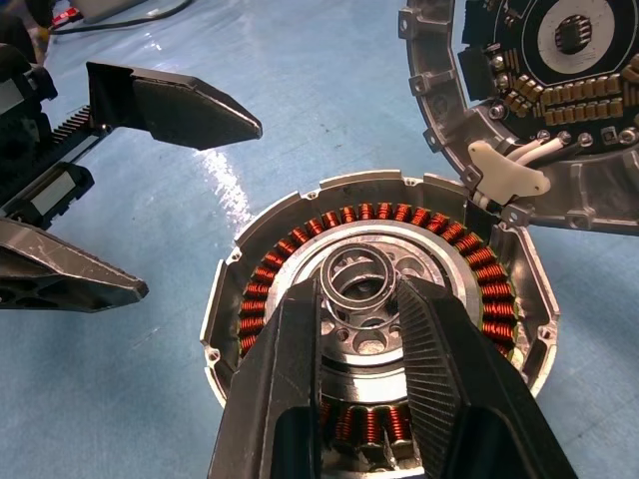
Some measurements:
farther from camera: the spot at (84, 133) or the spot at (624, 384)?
The spot at (84, 133).

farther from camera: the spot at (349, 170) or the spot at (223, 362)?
The spot at (349, 170).

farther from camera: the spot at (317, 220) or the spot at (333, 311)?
The spot at (317, 220).

